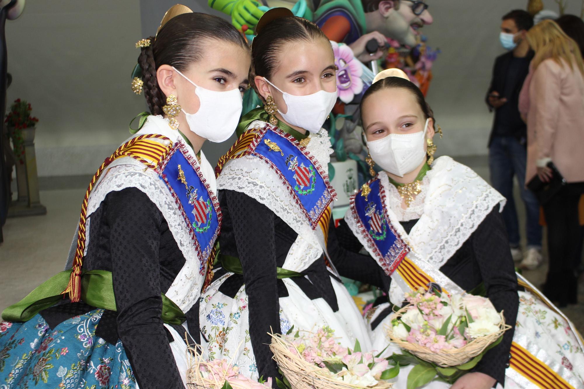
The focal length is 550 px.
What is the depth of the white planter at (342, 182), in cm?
253.3
